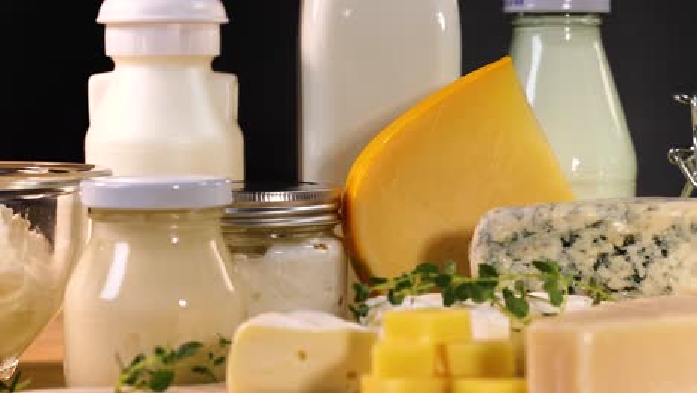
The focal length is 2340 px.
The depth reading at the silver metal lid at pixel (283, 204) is 102.8 cm.
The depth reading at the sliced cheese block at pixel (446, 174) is 110.2 cm.
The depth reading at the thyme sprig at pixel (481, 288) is 92.4 cm.
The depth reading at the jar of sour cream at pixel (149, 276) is 93.2 cm.
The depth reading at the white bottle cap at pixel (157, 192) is 93.3 cm.
